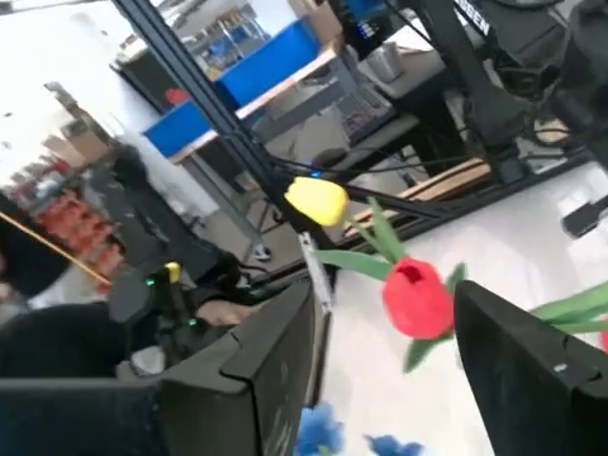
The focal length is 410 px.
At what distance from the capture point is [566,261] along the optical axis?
0.489 meters

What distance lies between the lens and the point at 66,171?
3.764 meters

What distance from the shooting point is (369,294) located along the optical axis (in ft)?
2.260

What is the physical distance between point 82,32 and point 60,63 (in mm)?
381

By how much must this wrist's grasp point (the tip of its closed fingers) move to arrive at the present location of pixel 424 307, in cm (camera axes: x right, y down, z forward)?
(3.3, 1.7, 7.4)

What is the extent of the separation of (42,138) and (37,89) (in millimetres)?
446

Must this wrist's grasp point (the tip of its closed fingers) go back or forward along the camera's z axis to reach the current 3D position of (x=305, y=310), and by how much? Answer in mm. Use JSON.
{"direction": "back", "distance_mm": 20}

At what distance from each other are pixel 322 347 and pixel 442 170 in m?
0.455

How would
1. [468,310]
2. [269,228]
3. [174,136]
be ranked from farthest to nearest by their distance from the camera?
1. [269,228]
2. [174,136]
3. [468,310]

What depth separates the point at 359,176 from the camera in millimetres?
1049

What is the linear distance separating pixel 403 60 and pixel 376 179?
0.364 meters

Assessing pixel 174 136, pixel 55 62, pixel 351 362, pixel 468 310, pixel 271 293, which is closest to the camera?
pixel 468 310

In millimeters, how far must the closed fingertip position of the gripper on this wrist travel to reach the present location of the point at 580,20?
369

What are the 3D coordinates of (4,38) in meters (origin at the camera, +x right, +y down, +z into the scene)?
(-2.582, -1.645, 3.833)

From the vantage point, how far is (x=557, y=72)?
14.70 inches

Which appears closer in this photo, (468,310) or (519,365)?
(519,365)

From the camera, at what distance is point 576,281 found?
1.505ft

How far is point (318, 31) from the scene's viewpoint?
2477 millimetres

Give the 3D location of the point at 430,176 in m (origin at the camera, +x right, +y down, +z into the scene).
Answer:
(0.276, -0.112, 0.866)

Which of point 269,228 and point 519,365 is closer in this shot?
point 519,365

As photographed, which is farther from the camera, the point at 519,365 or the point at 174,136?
the point at 174,136

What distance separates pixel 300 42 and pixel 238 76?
392 mm

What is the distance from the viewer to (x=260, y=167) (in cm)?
69.8

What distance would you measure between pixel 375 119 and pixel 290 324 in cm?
107.1

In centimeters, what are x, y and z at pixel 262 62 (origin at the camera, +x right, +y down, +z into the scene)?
(-21.9, -91.0, 228.7)

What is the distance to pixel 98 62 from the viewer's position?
13.580 feet

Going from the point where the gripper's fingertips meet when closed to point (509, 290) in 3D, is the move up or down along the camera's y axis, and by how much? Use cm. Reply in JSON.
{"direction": "down", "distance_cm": 6.4}
